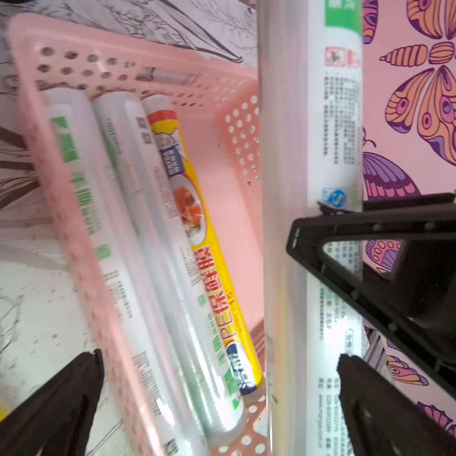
1. In a 180-degree rotated copy of this photo, is the gripper to the right of the held roll seen at (311, 138)?
Yes
2. Turning the picture 90 degrees anticlockwise into portrait, which half would hold the held roll seen at (311, 138), the top or bottom?
Top
3. Which half, top or bottom, does the basket seen at (144, 66) occupy after the frame is given a three-quarter turn anticlockwise?
Top
